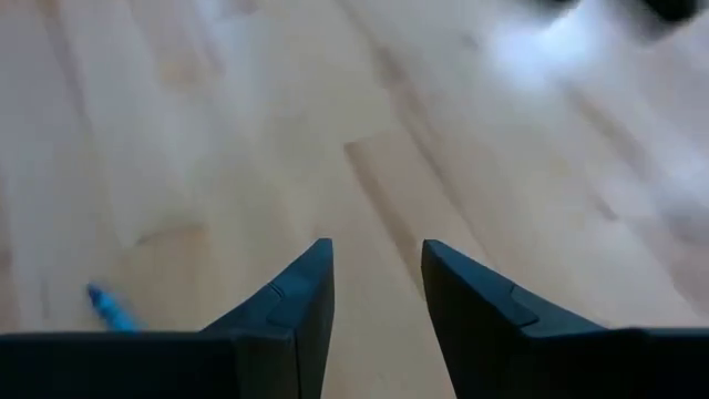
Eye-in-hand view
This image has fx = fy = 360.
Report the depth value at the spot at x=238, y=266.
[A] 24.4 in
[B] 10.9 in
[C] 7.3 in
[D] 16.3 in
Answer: [C] 7.3 in
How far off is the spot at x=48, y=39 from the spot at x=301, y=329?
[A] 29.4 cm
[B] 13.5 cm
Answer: [A] 29.4 cm
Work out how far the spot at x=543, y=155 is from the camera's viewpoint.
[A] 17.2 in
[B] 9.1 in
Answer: [B] 9.1 in
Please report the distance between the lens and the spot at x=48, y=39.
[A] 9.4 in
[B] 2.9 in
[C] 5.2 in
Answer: [A] 9.4 in
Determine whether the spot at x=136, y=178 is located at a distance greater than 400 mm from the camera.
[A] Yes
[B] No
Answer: [B] No
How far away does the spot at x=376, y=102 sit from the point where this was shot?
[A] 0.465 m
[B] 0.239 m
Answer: [B] 0.239 m
